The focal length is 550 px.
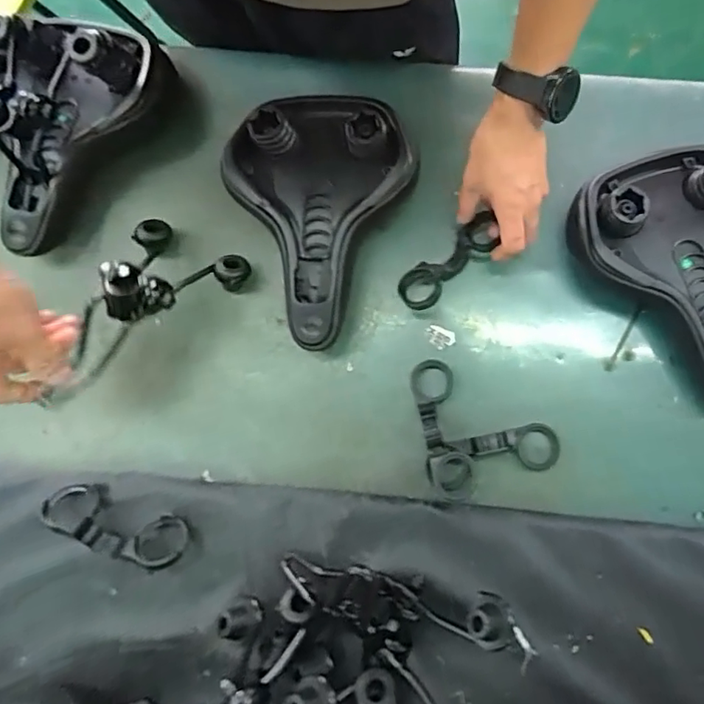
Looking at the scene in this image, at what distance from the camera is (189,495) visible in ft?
1.85

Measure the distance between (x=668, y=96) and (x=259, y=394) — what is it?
55.6 centimetres

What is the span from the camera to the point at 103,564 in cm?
56.7

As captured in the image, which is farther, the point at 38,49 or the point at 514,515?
the point at 38,49

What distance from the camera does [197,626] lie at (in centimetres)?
53.6

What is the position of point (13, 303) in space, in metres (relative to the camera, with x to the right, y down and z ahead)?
(-0.241, -0.042, 0.455)

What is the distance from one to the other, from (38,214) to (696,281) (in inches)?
25.53

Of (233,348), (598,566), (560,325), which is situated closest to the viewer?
(598,566)

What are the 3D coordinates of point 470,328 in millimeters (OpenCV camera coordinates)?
(122, -26, 547)

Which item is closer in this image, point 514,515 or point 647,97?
point 514,515

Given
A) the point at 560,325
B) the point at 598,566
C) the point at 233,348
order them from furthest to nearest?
the point at 233,348
the point at 560,325
the point at 598,566

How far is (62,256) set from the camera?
638 mm

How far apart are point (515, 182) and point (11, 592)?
1.853 feet

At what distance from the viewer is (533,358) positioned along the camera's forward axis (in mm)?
531

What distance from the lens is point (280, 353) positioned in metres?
0.58

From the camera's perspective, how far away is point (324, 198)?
0.53 metres

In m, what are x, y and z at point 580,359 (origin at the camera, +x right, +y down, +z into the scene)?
(0.226, 0.006, 0.520)

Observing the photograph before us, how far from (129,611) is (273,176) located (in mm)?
399

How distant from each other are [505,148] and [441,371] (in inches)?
8.78

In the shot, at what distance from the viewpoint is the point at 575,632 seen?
0.48 m

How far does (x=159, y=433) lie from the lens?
602 millimetres

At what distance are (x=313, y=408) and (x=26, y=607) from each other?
0.941ft
